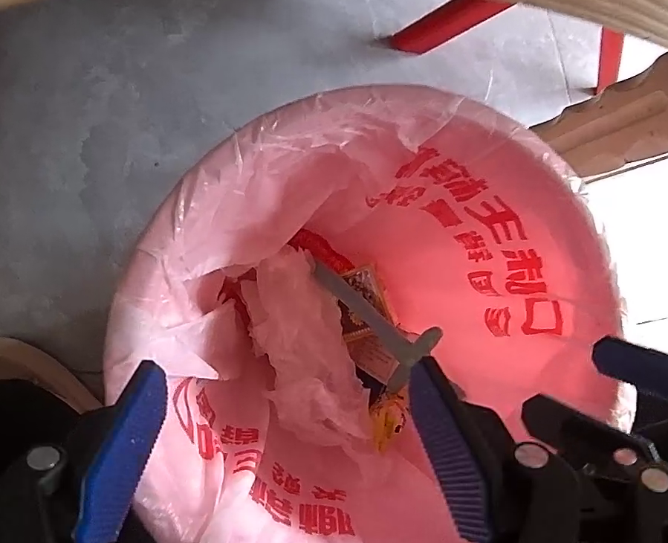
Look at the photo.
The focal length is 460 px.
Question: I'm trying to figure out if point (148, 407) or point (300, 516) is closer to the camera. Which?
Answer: point (148, 407)

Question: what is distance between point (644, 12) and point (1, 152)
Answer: 53.2 centimeters

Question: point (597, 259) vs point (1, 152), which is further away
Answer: point (1, 152)

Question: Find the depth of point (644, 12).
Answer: 9.8 centimeters

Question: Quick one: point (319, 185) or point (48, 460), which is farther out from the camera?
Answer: point (319, 185)

